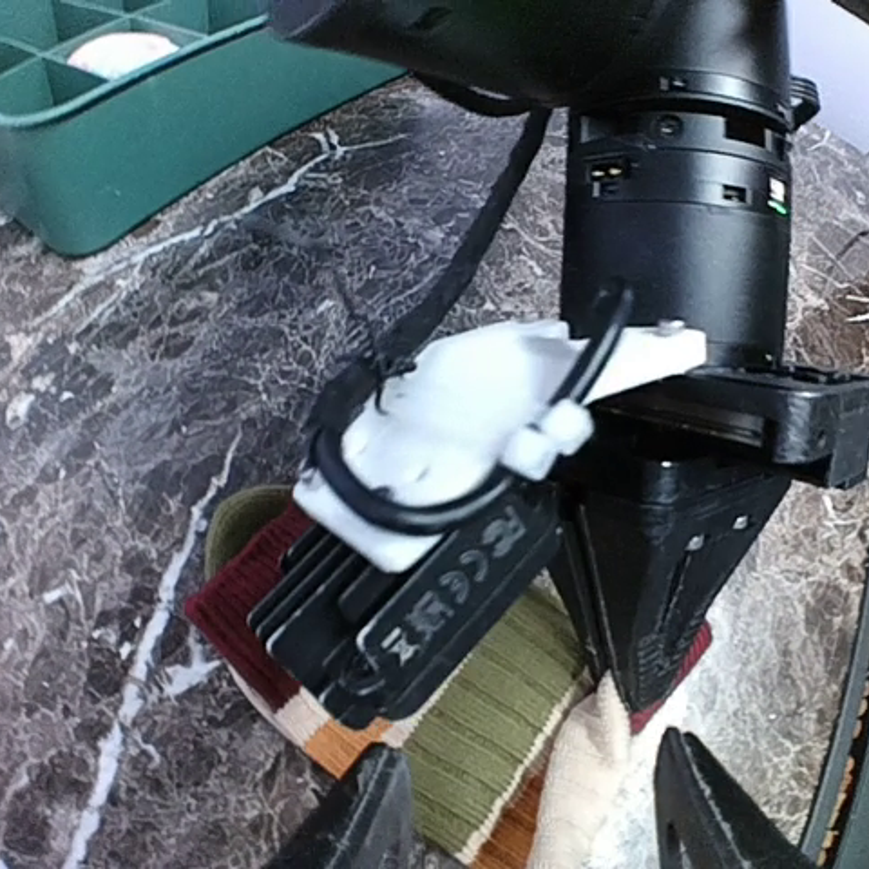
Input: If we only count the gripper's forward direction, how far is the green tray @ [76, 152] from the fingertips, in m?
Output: Around 0.157 m
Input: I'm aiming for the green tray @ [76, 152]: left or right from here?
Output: Left
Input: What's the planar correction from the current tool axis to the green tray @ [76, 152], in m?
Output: 0.181 m to the left, then 0.112 m up
